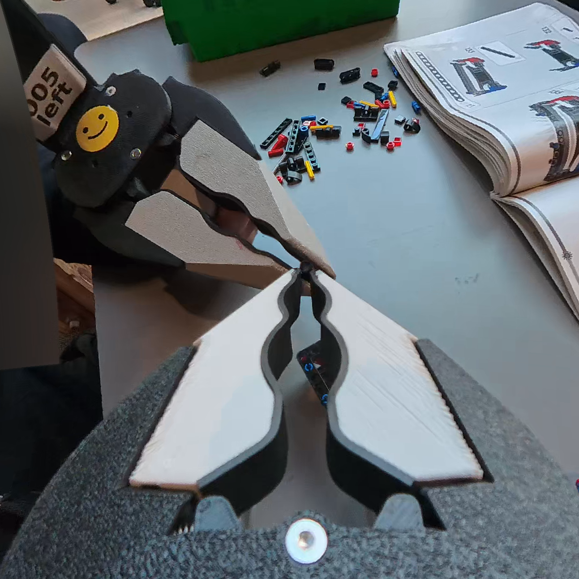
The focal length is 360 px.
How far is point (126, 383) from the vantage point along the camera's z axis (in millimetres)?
264

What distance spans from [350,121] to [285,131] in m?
0.069

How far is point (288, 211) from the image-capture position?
0.538 feet

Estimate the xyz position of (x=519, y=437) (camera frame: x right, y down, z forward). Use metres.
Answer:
(0.046, 0.030, 0.067)

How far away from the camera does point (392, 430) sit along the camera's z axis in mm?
70

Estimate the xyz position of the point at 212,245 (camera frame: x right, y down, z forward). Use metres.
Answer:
(-0.034, -0.019, 0.168)

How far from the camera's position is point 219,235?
0.168 meters

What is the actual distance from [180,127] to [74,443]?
22.0 centimetres

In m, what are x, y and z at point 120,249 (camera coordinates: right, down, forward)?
(-0.081, -0.018, 0.181)

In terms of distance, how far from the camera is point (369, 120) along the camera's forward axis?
37.4cm

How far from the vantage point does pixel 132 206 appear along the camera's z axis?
0.185 meters

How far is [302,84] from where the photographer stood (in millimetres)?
429

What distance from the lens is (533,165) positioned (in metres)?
0.256

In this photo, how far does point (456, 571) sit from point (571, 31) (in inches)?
20.98

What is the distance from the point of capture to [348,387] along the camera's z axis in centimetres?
8.1

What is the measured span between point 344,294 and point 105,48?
2.118 feet
